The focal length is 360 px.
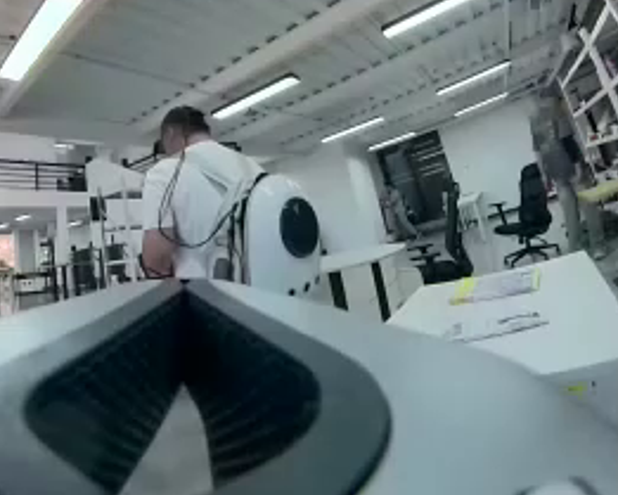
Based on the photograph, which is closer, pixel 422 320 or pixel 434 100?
pixel 422 320

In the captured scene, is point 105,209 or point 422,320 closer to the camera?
point 422,320

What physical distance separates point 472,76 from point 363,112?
4.808 ft

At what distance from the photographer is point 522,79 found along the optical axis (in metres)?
4.131

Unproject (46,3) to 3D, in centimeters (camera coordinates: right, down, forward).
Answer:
(-132.9, -118.9, 119.5)

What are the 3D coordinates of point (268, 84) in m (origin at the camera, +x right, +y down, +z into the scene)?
(-0.336, -1.565, 3.265)

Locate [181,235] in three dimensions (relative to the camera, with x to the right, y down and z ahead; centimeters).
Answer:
(-36.1, -2.0, 101.7)

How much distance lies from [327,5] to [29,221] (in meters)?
3.972

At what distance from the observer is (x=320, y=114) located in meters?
4.315

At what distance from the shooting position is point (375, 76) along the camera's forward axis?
407.1 centimetres

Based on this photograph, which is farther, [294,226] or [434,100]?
[434,100]

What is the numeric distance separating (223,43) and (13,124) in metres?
2.501

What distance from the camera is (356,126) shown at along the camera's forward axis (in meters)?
4.440

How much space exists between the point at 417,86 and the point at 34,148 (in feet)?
15.898

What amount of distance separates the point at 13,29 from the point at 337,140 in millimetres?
3793

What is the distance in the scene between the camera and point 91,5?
1.517 metres

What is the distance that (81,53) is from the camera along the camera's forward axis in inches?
87.44

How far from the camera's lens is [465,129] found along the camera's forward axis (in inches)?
177.82

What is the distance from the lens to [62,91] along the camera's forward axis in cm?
272.4

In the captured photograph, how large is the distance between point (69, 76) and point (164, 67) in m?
0.952

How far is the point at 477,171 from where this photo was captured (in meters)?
4.537
